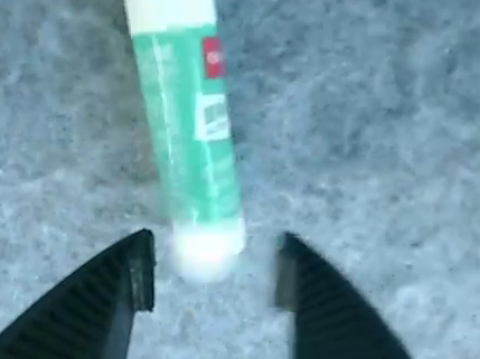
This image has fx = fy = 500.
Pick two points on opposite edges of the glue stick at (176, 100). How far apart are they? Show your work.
True size ≈ 1.8 cm
Endpoints: (146, 105), (224, 94)
Size in pixels = √((224 − 146)² + (105 − 94)²) = 79 px
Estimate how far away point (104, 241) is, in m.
0.151
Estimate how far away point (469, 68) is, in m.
0.130
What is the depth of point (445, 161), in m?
0.141
